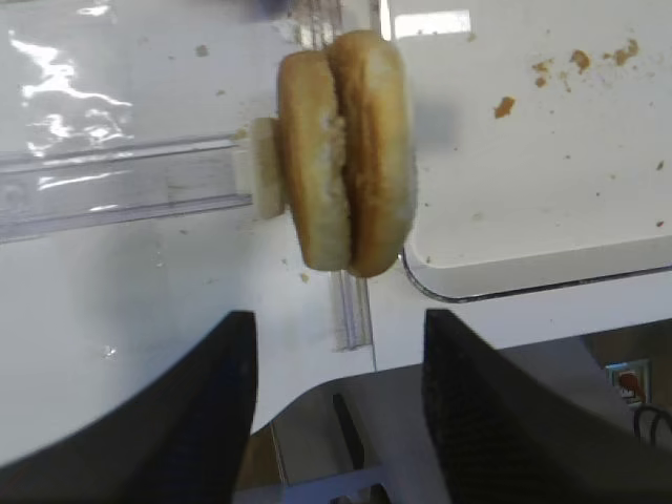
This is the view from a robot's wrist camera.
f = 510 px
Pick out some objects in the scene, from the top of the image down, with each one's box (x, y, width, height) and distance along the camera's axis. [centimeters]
1. white tray: [381, 0, 291, 301], 26.5 cm
2. white tray: [0, 0, 371, 350], 23.7 cm
3. sandwich bun: [327, 30, 90, 247], 16.3 cm
4. sandwich bun: [278, 51, 73, 220], 16.5 cm
5. clear plastic bar: [0, 135, 251, 107], 23.8 cm

